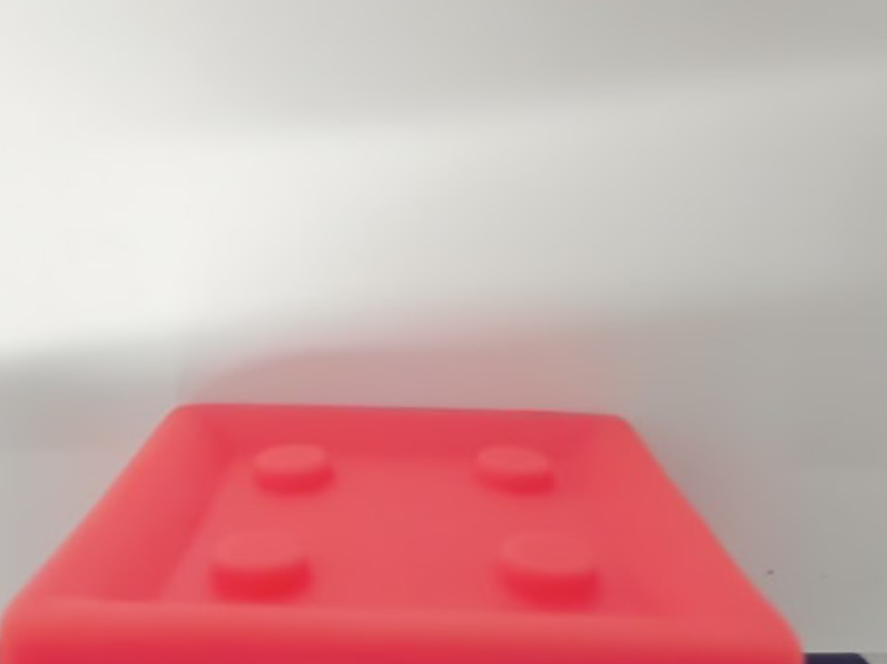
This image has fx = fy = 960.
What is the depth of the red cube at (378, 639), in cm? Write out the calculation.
Actual span ≈ 5.5 cm
Edges: (0, 639), (792, 639)
Span in the image = 792 - 0 = 792 px
Depth = focal length × actual span / span in the image = 960 × 5.5 / 792 = 6.7 cm
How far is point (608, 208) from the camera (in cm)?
10.7
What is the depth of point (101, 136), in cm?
10.5
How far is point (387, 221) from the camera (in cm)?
10.7
